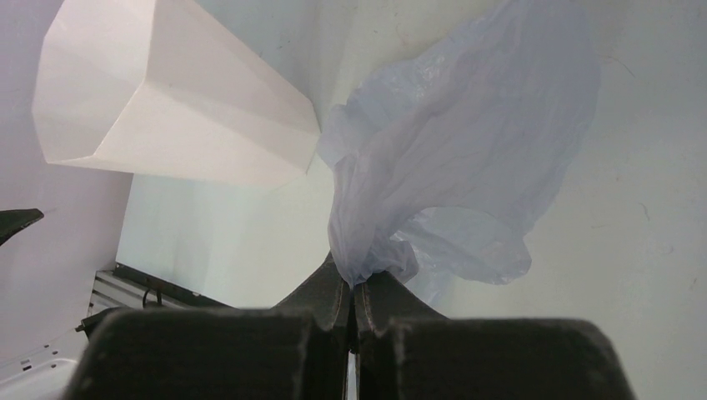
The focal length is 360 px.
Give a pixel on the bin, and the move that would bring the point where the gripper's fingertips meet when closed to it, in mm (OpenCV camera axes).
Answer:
(167, 108), offset (-161, -96, 159)

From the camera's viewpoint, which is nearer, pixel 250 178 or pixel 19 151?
pixel 250 178

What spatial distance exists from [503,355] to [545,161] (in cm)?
41.5

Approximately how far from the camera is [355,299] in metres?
0.082

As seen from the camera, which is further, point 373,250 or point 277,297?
point 277,297

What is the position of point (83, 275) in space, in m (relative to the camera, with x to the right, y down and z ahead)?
(-0.598, 0.165, 0.780)

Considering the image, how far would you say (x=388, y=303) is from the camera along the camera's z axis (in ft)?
0.257

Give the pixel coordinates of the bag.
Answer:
(467,151)

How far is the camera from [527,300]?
390 millimetres

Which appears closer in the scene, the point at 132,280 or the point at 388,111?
the point at 388,111

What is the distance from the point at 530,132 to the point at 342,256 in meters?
0.358

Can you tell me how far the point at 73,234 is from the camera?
2.469ft

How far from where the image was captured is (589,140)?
15.08 inches

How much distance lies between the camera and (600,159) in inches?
14.80

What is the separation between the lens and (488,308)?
40.7 centimetres

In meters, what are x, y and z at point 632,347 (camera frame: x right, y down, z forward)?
(0.265, 0.142, 0.341)

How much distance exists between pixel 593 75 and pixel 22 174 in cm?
93.2

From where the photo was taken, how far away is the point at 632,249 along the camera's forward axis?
352 millimetres

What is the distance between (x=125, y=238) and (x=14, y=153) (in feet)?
0.793
